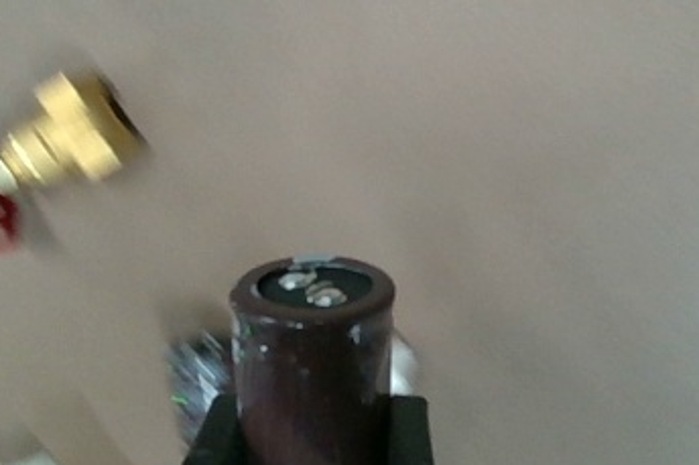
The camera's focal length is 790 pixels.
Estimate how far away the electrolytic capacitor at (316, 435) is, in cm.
14.4
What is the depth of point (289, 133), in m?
0.301
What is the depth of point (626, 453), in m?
0.315
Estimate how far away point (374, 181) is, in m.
0.301
